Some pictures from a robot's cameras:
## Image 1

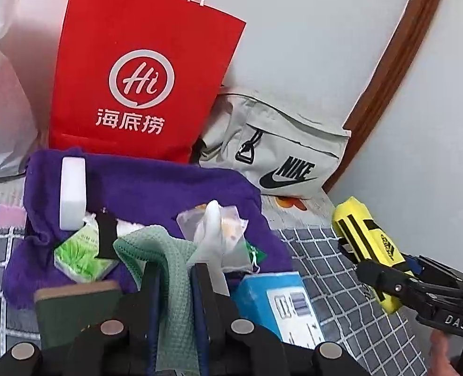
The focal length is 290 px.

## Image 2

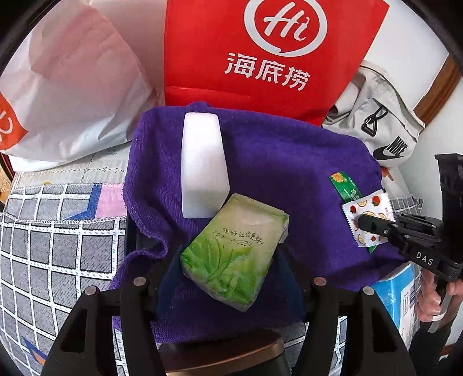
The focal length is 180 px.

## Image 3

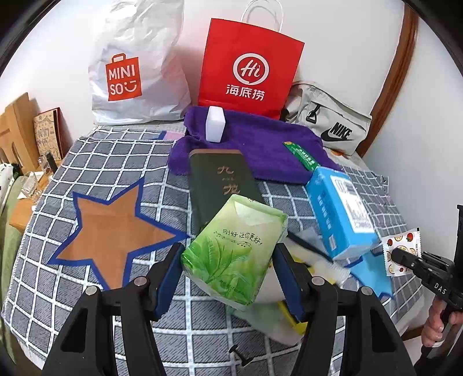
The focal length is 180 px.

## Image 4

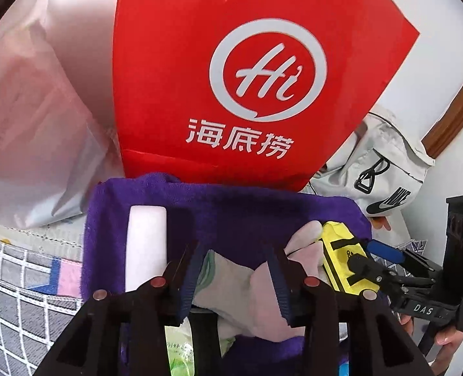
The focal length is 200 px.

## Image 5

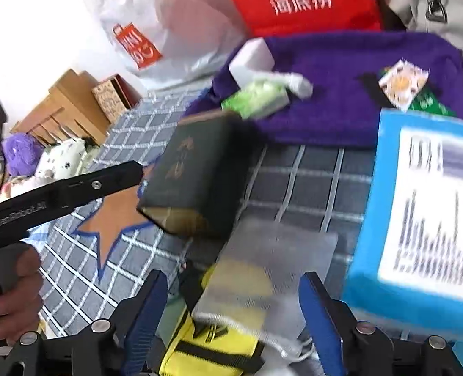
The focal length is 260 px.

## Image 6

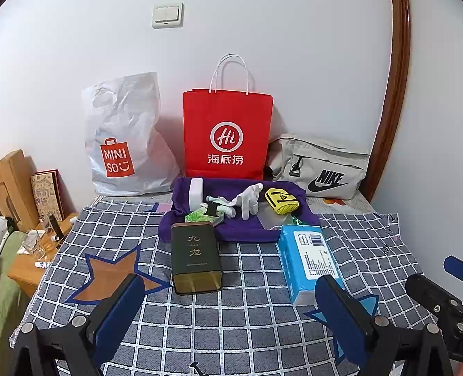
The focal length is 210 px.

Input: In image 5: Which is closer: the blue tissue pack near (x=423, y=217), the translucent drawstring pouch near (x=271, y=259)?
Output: the blue tissue pack
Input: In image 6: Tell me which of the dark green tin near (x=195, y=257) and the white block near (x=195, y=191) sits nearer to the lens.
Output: the dark green tin
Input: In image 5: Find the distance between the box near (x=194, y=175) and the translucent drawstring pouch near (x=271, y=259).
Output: approx. 3.8 inches
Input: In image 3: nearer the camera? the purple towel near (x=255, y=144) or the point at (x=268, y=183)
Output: the point at (x=268, y=183)
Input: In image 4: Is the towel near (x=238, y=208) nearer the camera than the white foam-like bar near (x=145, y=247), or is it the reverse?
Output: the white foam-like bar
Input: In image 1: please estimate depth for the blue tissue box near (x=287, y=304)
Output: approx. 12.2 inches
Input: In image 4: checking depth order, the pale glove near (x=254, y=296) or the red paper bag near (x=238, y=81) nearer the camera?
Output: the red paper bag
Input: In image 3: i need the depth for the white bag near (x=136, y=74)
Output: approx. 9.6 inches
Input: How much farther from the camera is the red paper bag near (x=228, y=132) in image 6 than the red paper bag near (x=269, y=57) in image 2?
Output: 16.2 inches
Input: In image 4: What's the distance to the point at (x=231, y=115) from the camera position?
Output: approx. 5.9 inches
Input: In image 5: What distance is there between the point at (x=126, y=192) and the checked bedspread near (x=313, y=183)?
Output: approx. 10.4 inches
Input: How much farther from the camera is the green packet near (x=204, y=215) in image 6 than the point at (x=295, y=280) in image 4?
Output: 14.7 inches
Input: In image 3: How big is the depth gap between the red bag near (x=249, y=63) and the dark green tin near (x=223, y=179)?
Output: approx. 4.5 inches
